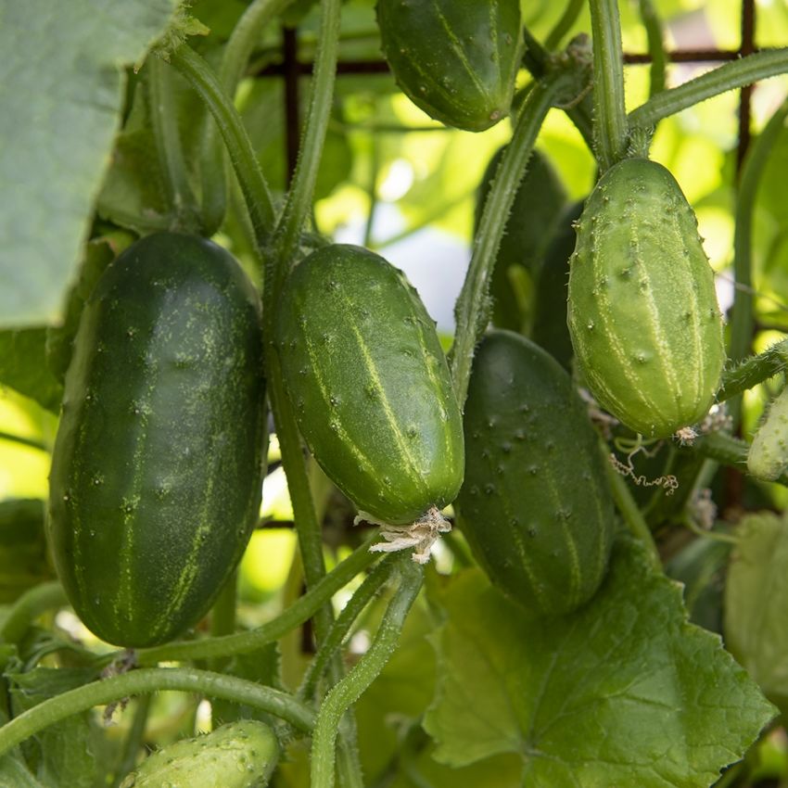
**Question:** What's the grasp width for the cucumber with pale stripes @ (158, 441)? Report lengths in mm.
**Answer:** The estimated width of the cucumber with pale stripes @ (158, 441) is 55 mm.

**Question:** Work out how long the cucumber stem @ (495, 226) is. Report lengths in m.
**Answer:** The longest side of the cucumber stem @ (495, 226) is approximately 0.094 m.

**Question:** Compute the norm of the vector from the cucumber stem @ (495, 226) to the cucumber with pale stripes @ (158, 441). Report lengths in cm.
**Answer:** The distance separating the cucumber stem @ (495, 226) and the cucumber with pale stripes @ (158, 441) is roughly 11.0 cm.

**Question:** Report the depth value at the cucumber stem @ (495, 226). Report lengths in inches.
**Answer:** The cucumber stem @ (495, 226) appears at a camera distance of 22.0 in.

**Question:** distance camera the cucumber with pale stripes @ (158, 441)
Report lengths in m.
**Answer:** From the lens, the cucumber with pale stripes @ (158, 441) is about 0.546 m away.

